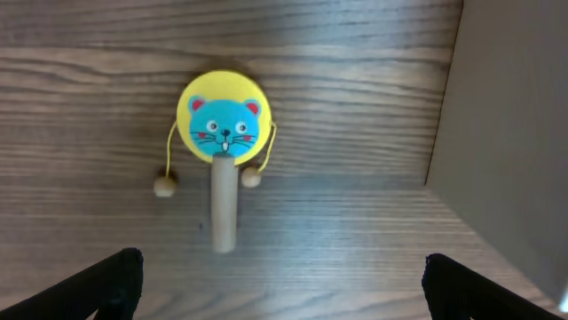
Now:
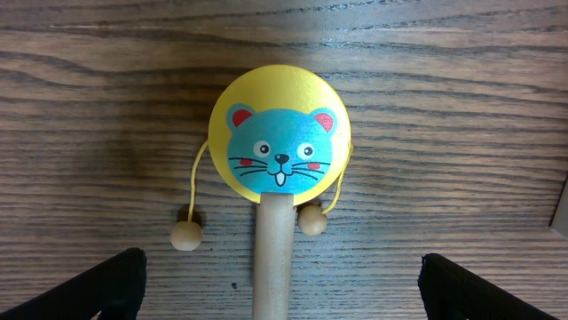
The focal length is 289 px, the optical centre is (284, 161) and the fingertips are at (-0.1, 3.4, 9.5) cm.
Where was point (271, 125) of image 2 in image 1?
[217, 110]
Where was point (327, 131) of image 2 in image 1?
[254, 114]
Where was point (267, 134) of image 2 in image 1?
[215, 116]
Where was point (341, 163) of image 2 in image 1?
[265, 136]
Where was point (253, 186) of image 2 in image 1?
[207, 151]
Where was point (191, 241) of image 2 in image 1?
[167, 189]
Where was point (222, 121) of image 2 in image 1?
[185, 107]
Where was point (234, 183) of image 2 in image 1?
[195, 150]
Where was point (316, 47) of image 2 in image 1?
[249, 58]
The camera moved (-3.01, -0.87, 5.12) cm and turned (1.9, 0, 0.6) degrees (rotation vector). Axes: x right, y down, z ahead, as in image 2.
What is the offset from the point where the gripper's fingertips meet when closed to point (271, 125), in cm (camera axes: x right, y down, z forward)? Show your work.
Match in image 1: (217, 110)
Lens distortion: small
Without the rotation = (217, 110) rotated by (-1.9, 0, -0.6) degrees = (217, 121)
Shift in x = 217 - 271 = -54 px
Pixels from centre = 217 - 284 = -67 px
Depth = (focal length · move right - pixels from centre · move ahead) / shift = (289 · (-3.01) - (-67) · 5.12) / (-54) = (-869.89 - (-343.04)) / (-54) = -526.85 / (-54) = 9.8 cm
Right of the camera = (x - centre x) · depth / focal length = (271 - 284) · 9.8 / 289 = -0.4 cm
Down from the camera = (y - centre y) · depth / focal length = (125 - 161) · 9.8 / 289 = -1.2 cm
From the fingertips = (right, down, depth) - fingertips = (-0.4, -1.2, 9.8) - (-0.1, 3.4, 9.5) = (-0.3, -4.6, 0.3) cm
Would closing now pinch that exact spot? no
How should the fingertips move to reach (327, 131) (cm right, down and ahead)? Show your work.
Match in image 1: (254, 114)
Lens distortion: small
Without the rotation = (254, 114) rotated by (-1.9, 0, -0.6) degrees = (254, 124)
Shift in x = 254 - 327 = -73 px
Pixels from centre = 254 - 284 = -30 px
Depth = (focal length · move right - pixels from centre · move ahead) / shift = (289 · (-3.01) - (-30) · 5.12) / (-73) = (-869.89 - (-153.6)) / (-73) = -716.29 / (-73) = 9.8 cm
Right of the camera = (x - centre x) · depth / focal length = (327 - 284) · 9.8 / 289 = 1.5 cm
Down from the camera = (y - centre y) · depth / focal length = (131 - 161) · 9.8 / 289 = -1.0 cm
From the fingertips = (right, down, depth) - fingertips = (1.5, -1.0, 9.8) - (-0.1, 3.4, 9.5) = (1.6, -4.4, 0.3) cm
Would closing now pinch that exact spot? no
